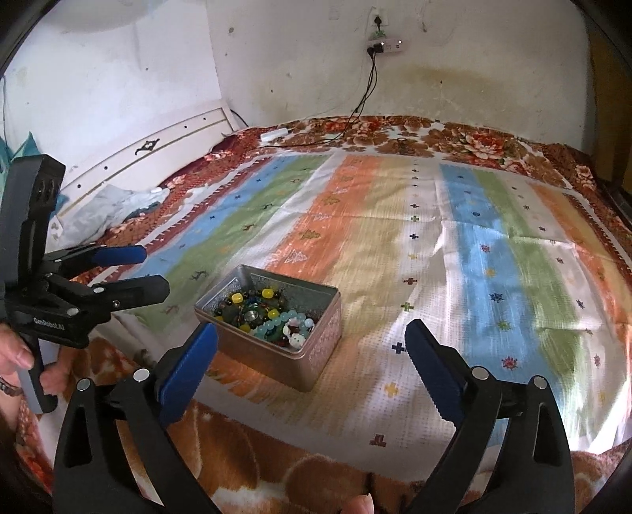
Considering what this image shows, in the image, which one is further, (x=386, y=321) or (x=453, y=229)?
(x=453, y=229)

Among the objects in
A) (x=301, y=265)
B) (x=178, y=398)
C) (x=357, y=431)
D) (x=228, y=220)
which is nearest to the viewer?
(x=178, y=398)

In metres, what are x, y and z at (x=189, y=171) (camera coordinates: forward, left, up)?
(0.920, 0.554, 0.387)

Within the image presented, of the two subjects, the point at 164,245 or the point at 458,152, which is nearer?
the point at 164,245

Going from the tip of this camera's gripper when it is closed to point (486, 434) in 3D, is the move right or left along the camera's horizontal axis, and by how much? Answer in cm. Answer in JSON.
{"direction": "right", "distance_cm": 4.5}

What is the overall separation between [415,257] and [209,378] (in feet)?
1.124

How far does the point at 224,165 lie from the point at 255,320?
856 mm

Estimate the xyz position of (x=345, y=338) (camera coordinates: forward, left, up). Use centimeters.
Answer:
(27.3, -3.6, -9.3)

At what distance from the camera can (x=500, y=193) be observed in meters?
0.518

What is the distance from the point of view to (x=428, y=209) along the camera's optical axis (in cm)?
47.5

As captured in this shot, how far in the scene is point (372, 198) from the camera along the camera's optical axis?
21.25 inches

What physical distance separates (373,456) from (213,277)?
1.148 feet

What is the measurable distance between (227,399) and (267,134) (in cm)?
122.7

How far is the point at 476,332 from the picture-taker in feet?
0.803

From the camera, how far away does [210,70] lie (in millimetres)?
1050

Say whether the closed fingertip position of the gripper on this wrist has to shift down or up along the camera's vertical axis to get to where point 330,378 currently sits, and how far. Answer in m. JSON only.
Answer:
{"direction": "down", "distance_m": 0.086}

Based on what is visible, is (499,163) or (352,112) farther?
(352,112)

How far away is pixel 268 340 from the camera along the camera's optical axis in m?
0.279

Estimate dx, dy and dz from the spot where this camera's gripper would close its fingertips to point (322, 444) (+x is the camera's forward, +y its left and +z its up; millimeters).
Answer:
(36, -5, -123)

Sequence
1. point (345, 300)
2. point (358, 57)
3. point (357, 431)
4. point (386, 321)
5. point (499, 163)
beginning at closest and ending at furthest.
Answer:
point (357, 431), point (386, 321), point (345, 300), point (499, 163), point (358, 57)

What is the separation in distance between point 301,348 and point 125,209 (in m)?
0.850

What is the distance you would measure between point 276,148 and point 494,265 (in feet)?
3.188

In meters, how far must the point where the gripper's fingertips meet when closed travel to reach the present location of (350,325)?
0.169

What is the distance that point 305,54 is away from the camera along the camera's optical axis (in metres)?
0.905

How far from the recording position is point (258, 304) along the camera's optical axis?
0.305 meters

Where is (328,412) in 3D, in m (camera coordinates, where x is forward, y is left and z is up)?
(0.196, -0.012, -0.143)

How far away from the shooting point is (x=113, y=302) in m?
0.102
